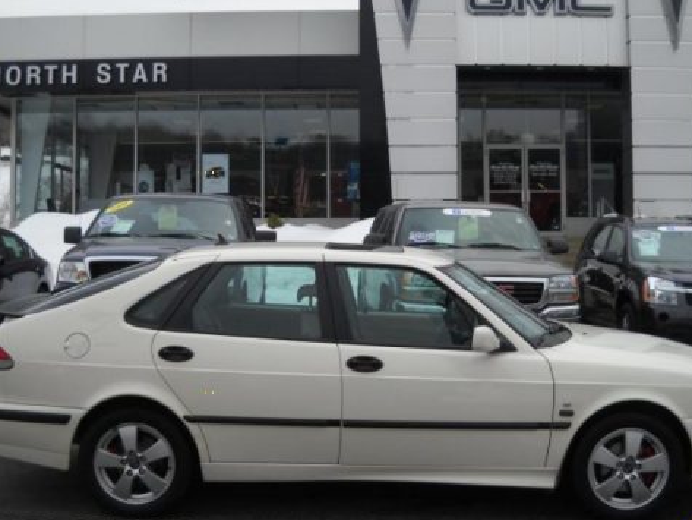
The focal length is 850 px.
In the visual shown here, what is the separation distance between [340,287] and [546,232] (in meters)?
18.7

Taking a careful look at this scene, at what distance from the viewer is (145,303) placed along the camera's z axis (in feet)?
15.7

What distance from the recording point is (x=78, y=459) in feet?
15.2

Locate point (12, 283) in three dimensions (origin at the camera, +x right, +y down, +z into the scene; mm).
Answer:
(-4222, 292, 10954)

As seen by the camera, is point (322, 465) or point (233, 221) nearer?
point (322, 465)

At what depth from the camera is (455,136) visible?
764 inches

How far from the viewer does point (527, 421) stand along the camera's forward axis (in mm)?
4508

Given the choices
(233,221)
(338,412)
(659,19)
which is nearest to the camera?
(338,412)

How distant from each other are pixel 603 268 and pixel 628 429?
6443 mm

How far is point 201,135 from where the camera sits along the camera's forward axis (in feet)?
73.8

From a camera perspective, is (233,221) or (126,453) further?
(233,221)

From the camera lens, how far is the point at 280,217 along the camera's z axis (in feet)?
73.9

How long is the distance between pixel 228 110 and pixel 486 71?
685 cm

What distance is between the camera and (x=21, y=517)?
472 cm

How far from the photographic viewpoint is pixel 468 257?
340 inches

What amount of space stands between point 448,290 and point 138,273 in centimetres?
179

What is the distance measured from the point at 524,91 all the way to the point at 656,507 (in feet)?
61.3

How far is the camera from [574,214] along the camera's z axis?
22802 mm

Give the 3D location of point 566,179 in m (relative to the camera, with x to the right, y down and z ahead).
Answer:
(5.95, -2.17, 22.73)

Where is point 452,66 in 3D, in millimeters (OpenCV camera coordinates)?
(2456, -4442, 19396)

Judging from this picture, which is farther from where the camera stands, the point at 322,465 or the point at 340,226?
the point at 340,226

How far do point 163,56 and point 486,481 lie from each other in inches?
714

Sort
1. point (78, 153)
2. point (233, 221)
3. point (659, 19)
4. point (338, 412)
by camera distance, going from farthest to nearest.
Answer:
point (78, 153) > point (659, 19) > point (233, 221) > point (338, 412)
